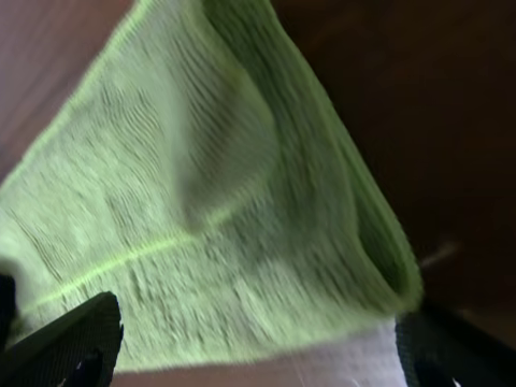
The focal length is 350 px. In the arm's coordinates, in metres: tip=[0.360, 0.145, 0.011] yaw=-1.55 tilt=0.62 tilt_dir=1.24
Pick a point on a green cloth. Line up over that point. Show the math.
Green cloth: pixel (188, 199)
Going straight down, the gripper lands at: (278, 298)
Error right in the image ~ -0.034 m
Error up in the image ~ 0.026 m
Image right, in the arm's axes = (cos(yaw), sin(yaw)) = (cos(-1.55), sin(-1.55)) = (0.021, -1.000)
Image up, in the arm's axes = (-sin(yaw), cos(yaw)) = (1.000, 0.021)
Move = error right * image right + error up * image up = -0.034 * (0.021, -1.000) + 0.026 * (1.000, 0.021) = (0.025, 0.035) m
New position = tip + move = (0.360, 0.145) + (0.025, 0.035) = (0.385, 0.180) m
Distance to move = sqrt(0.025**2 + 0.035**2) = 0.043 m
Already lined up (within 0.02 m)? 0.043 >= 0.02, so no
